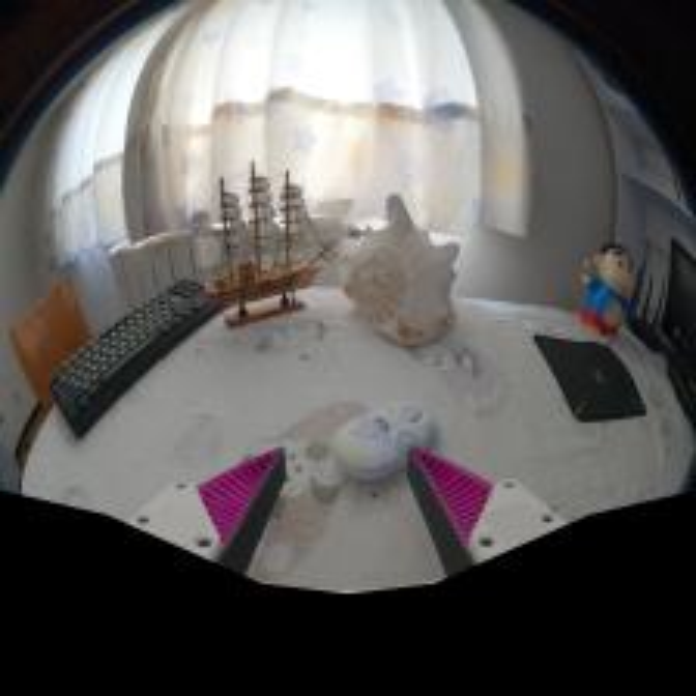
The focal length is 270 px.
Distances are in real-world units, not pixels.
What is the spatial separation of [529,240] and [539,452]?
0.697m

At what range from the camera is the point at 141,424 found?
0.222 meters

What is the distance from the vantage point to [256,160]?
0.523 metres

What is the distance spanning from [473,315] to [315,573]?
45.4cm

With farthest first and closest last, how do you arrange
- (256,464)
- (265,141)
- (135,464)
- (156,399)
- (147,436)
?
(265,141), (156,399), (147,436), (135,464), (256,464)

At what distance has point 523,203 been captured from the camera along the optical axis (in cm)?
49.6

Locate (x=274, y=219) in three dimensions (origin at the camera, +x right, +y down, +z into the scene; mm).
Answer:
(-104, -181, 346)

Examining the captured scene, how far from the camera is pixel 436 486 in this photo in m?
0.107

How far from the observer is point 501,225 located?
1.908ft

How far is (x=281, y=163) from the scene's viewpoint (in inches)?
19.77

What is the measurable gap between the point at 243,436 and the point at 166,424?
0.093m

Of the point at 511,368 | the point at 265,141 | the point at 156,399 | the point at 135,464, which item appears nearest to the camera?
the point at 135,464

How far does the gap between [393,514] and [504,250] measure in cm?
77.4

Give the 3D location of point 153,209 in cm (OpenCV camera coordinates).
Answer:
(-51.9, -36.6, 50.8)

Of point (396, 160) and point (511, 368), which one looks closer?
point (511, 368)

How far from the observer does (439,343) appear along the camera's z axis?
374 mm

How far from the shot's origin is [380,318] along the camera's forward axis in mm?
382

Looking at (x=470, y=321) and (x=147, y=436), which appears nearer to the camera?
(x=147, y=436)

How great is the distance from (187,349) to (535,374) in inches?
19.48

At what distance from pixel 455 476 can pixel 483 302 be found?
0.468 meters

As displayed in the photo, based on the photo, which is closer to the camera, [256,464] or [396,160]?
[256,464]

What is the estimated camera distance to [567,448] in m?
0.208

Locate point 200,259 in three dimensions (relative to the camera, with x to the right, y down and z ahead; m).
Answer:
(-0.198, -0.117, 0.313)
